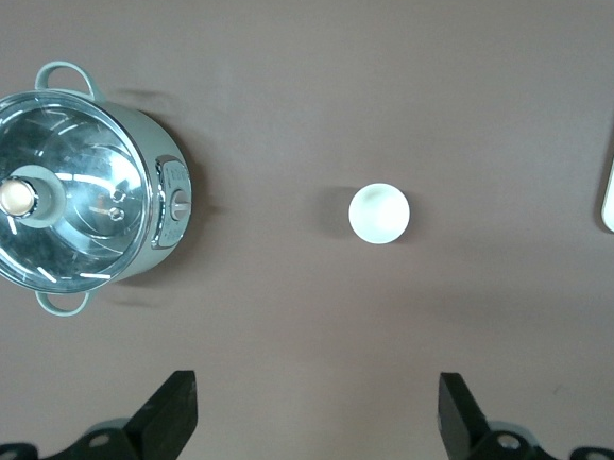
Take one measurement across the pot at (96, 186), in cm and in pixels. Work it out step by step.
True size ≈ 24.9 cm
Edge pixels: (95, 85), (95, 291)
Apparent size = 291 - 85 = 206 px
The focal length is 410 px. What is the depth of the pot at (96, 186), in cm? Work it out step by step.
Depth = focal length · true size / apparent size = 410 · 24.9 / 206 = 49.6 cm
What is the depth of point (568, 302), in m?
0.615
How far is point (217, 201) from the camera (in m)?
0.615
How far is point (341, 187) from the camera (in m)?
0.605
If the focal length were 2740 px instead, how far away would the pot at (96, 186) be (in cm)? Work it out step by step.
Depth = focal length · true size / apparent size = 2740 · 24.9 / 206 = 331.2 cm
